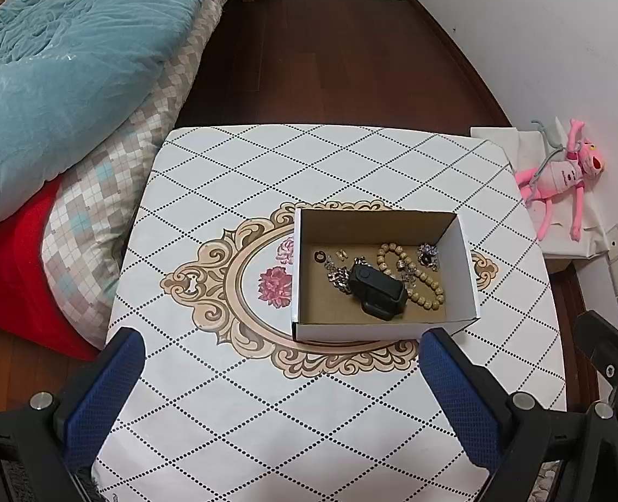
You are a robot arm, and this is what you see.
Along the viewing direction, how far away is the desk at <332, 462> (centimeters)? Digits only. 28.1
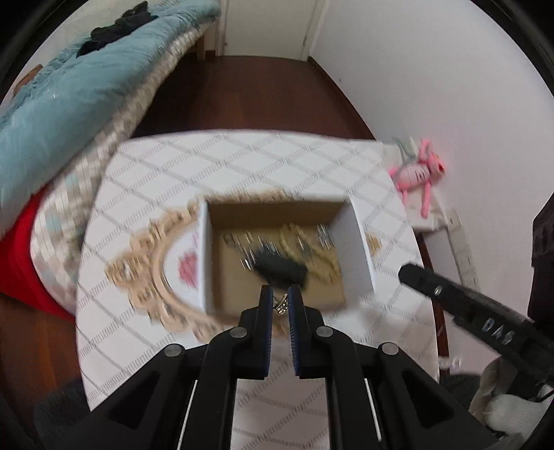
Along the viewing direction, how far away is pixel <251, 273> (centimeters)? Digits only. 25.8
